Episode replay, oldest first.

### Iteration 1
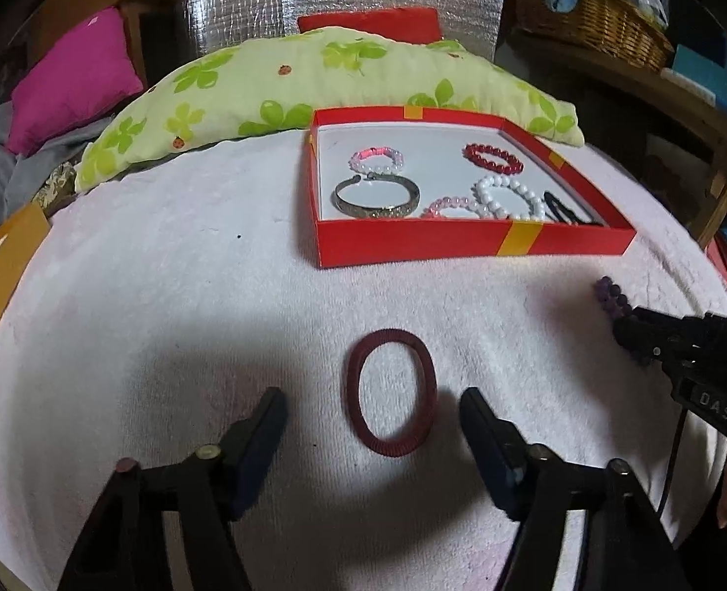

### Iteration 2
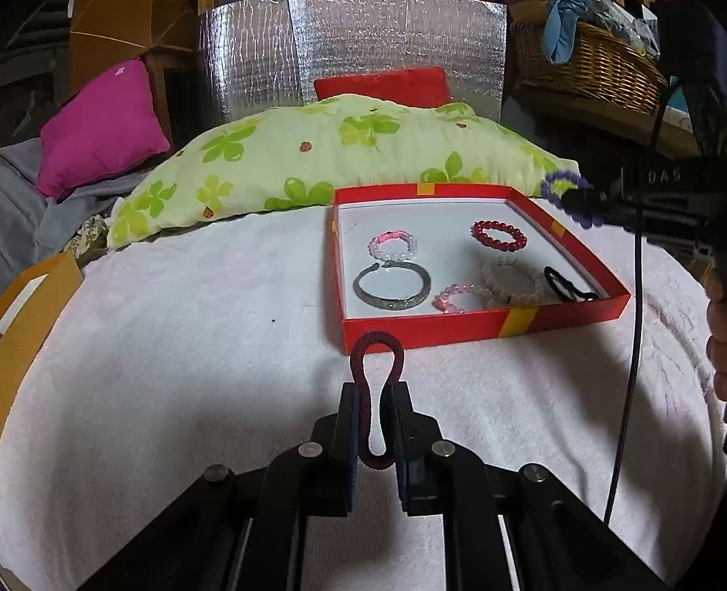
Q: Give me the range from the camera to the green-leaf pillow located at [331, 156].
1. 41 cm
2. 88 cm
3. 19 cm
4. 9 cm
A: 1. 41 cm
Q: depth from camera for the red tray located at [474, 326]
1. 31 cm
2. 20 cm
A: 2. 20 cm
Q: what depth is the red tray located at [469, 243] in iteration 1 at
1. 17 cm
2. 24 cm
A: 1. 17 cm
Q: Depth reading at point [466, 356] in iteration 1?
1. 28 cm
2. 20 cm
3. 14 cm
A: 3. 14 cm
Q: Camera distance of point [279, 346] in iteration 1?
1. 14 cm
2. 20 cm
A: 1. 14 cm
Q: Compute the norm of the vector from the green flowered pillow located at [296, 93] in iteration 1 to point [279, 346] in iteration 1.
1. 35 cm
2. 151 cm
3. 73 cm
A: 1. 35 cm
